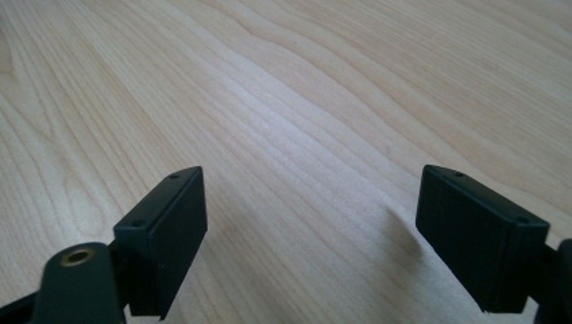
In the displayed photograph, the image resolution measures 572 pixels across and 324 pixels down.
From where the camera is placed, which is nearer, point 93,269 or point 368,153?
point 93,269

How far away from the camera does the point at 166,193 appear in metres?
0.073

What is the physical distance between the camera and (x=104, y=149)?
0.123 m

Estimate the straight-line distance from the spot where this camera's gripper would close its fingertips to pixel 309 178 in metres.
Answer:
0.005

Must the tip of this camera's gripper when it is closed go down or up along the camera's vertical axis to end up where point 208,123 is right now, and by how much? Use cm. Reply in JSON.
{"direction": "up", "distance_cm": 2.3}

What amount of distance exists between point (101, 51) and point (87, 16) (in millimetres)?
34

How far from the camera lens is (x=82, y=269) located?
54mm

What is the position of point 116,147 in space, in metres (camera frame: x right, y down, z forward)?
(-0.072, -0.006, 0.124)

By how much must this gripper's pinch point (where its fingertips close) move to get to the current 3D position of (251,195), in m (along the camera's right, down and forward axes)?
(-0.022, 0.006, 0.002)

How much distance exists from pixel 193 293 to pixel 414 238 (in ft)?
0.262

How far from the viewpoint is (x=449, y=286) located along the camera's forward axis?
0.098m

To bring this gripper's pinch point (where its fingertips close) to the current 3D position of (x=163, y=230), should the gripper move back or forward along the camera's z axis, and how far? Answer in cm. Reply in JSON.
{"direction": "back", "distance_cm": 4.8}

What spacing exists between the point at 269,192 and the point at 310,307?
43 mm

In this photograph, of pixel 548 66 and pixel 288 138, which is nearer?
pixel 288 138

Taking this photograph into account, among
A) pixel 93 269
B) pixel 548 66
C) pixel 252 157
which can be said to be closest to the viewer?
pixel 93 269

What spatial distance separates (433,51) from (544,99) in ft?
0.179

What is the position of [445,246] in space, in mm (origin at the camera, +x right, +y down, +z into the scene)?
(43, 23, 78)

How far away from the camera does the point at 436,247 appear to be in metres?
0.088

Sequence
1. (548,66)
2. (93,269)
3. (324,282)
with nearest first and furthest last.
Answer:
(93,269) → (324,282) → (548,66)

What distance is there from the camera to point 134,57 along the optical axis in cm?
14.9

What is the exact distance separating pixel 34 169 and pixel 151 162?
0.047m

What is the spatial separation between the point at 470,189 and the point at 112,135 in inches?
5.25

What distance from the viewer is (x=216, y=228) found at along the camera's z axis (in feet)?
0.354

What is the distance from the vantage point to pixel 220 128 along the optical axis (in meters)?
0.128

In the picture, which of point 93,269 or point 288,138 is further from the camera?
point 288,138

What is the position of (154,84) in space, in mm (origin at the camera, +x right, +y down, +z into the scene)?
(-63, -37, 141)

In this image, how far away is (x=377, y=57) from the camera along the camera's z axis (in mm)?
150
